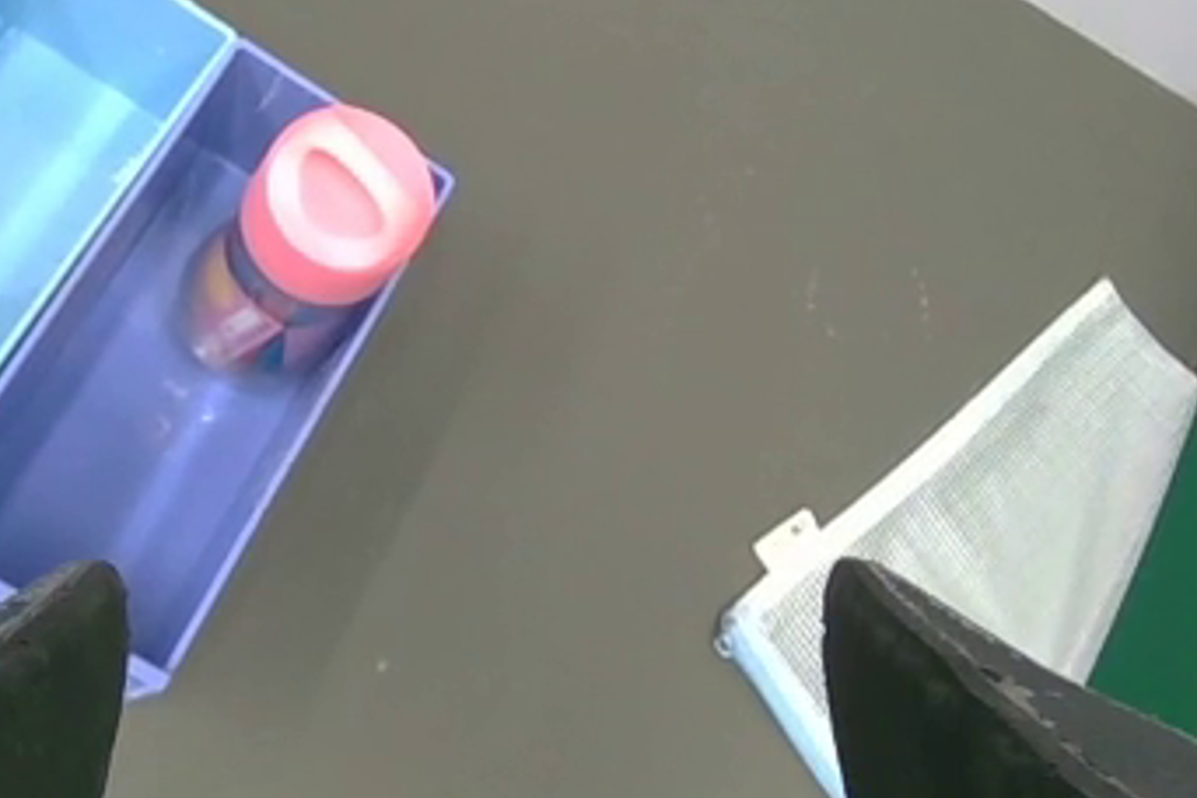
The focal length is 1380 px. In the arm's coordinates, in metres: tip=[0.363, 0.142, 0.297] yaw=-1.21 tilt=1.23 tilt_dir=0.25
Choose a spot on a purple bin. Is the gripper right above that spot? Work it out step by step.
Purple bin: at (113, 453)
Spot straight below the gripper: (177, 776)
Error right in the picture ≈ -0.028 m
Error up in the picture ≈ 0.093 m
Picture right, in the arm's axes = (cos(yaw), sin(yaw)) = (cos(-1.21), sin(-1.21)) = (0.353, -0.936)
Picture up, in the arm's axes = (-sin(yaw), cos(yaw)) = (0.936, 0.353)
Move = error right * picture right + error up * picture up = -0.028 * (0.353, -0.936) + 0.093 * (0.936, 0.353) = (0.077, 0.059) m
New position = tip + move = (0.363, 0.142) + (0.077, 0.059) = (0.440, 0.201) m
Distance to move = sqrt(0.077^2 + 0.059^2) = 0.097 m
Lined up (within 0.02 m)? 0.097 >= 0.02, so no
